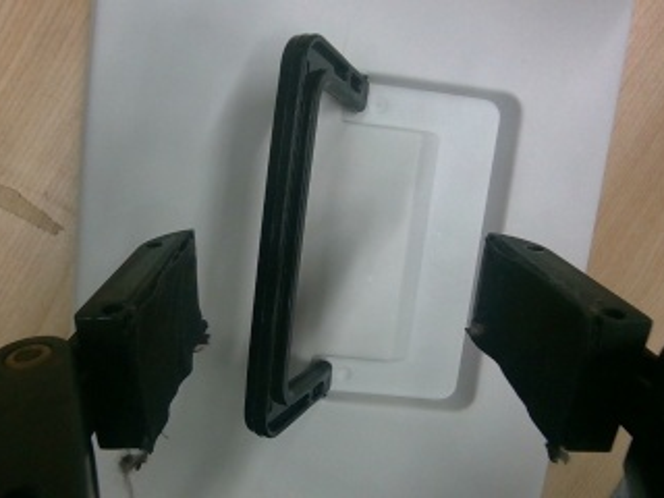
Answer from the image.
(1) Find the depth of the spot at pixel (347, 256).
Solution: The camera is 16 centimeters from the spot at pixel (347, 256).
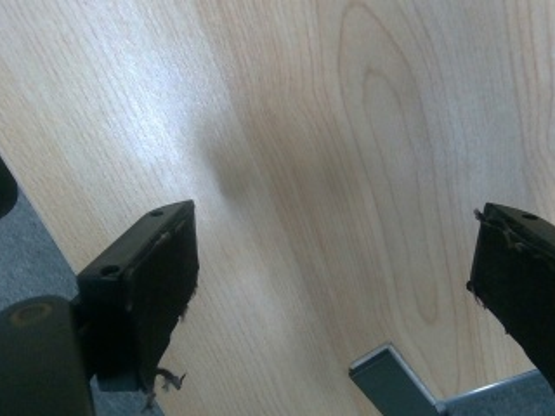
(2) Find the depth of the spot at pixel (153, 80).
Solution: The camera is 12 centimeters from the spot at pixel (153, 80).
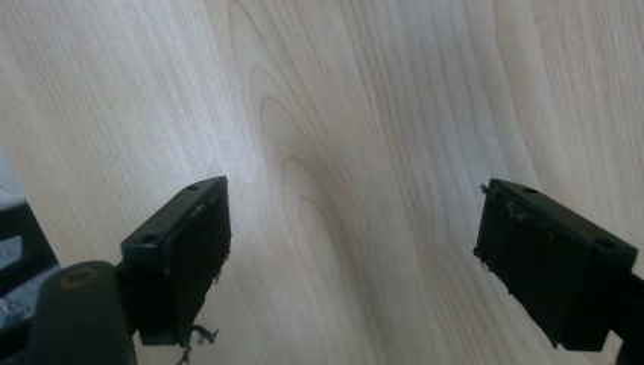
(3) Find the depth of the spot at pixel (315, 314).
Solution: The camera is 17 centimeters from the spot at pixel (315, 314).
